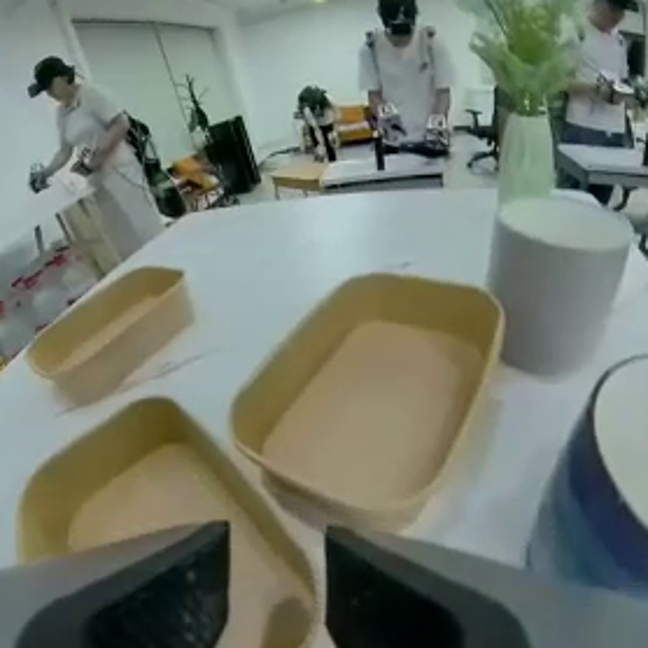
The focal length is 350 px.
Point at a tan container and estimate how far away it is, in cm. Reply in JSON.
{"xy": [360, 409], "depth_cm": 21.7}
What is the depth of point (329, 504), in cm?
14.4
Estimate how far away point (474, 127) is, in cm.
344.5
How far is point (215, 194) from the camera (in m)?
4.16
